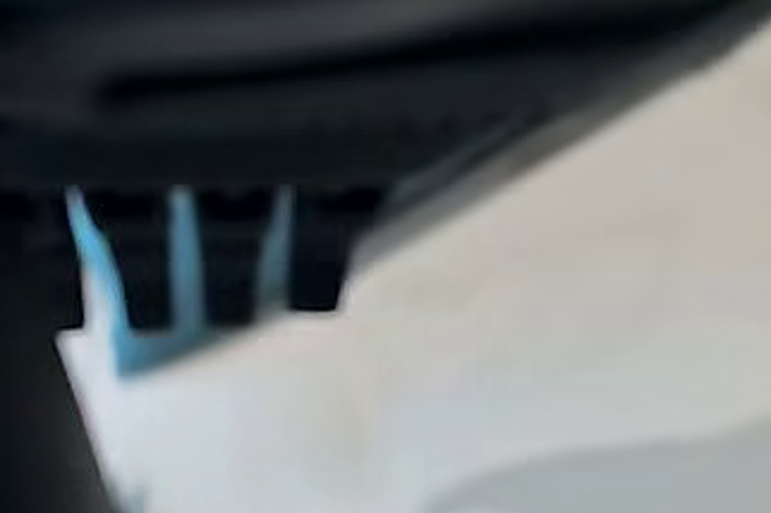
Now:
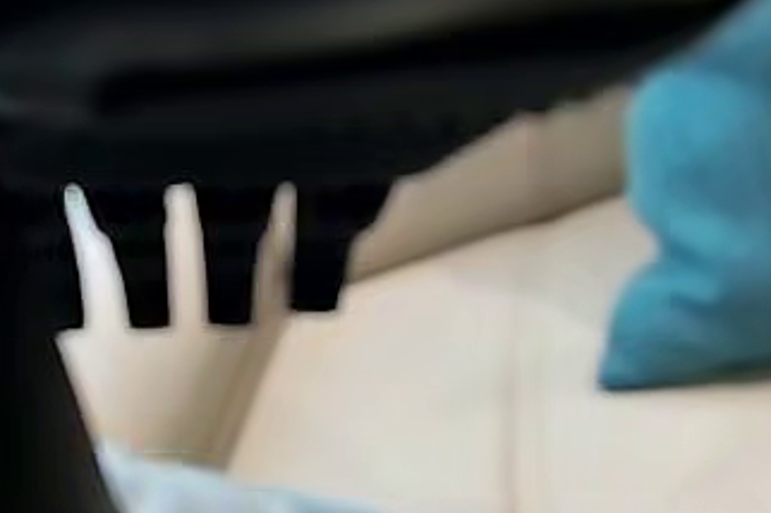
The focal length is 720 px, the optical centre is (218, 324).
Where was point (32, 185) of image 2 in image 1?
on the gripper
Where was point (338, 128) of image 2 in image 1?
on the gripper
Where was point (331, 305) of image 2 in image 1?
on the gripper
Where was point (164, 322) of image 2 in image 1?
on the gripper
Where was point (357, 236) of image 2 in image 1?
on the gripper
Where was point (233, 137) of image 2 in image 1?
on the gripper
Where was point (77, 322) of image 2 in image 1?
on the gripper
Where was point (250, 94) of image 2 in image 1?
on the gripper
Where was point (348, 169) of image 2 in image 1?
on the gripper
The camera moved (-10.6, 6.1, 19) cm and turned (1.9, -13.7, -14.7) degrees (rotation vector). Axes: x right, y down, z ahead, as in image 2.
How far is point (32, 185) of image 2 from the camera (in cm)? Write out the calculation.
In image 1: it moves with the camera, so can't triangulate
Depth by eye ≈ 7.1 cm
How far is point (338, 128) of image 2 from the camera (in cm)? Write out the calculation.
In image 1: it moves with the camera, so can't triangulate
Depth by eye ≈ 6.2 cm
